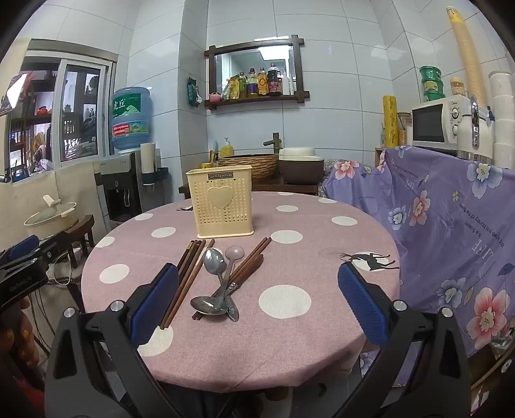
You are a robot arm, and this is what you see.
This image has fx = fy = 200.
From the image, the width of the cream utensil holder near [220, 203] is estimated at 12.9 cm.
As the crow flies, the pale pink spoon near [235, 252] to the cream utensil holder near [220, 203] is 12.0 cm.
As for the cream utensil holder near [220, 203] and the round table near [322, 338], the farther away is the cream utensil holder.
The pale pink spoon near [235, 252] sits 35.8 cm from the camera.
